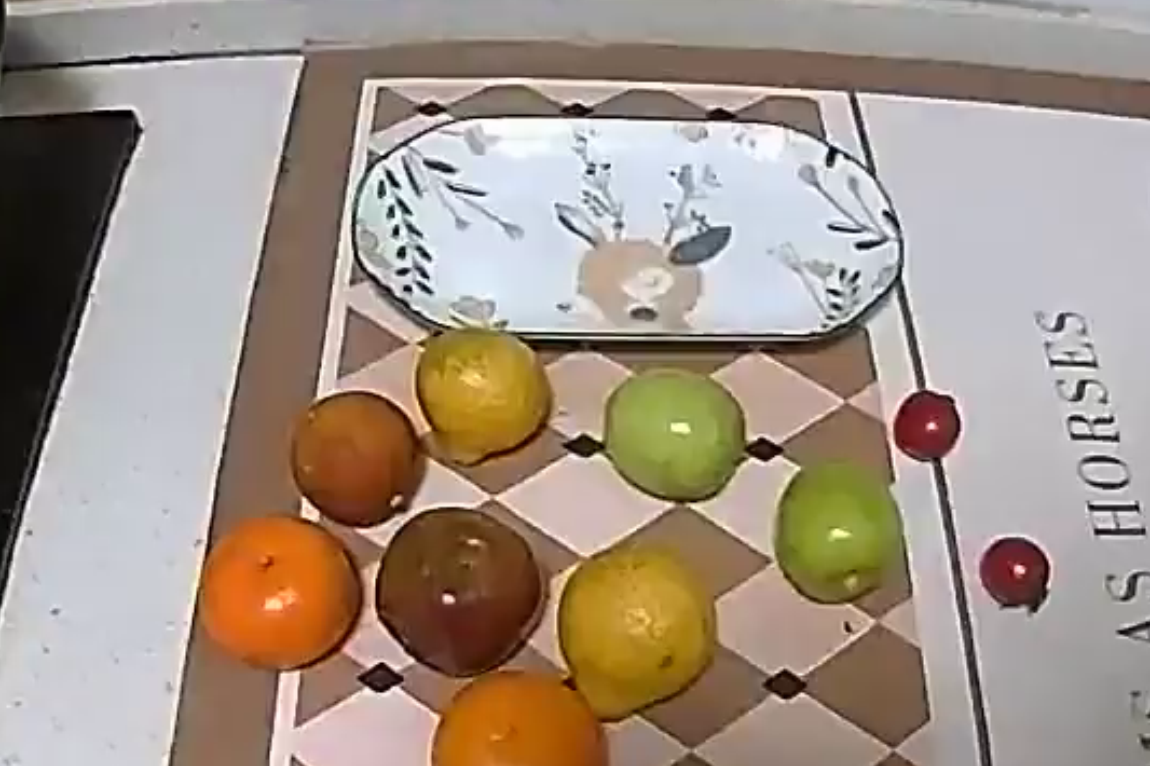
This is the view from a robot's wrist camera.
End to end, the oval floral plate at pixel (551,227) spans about 0.282 m.
